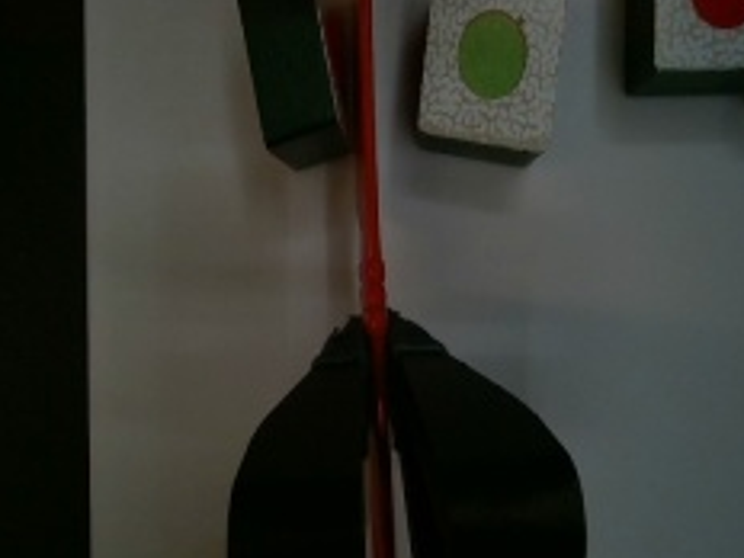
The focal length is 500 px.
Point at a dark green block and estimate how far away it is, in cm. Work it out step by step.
Position in the image: (296, 94)
Edge pixels: (250, 67), (329, 52)
Apparent size = sqrt((329 - 250)^2 + (67 - 52)^2) = 80 px
True size ≈ 2.1 cm
Depth = focal length * true size / apparent size = 500 * 2.1 / 80 = 13.1 cm
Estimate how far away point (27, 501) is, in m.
0.17
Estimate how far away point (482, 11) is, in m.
0.13
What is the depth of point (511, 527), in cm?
7.1
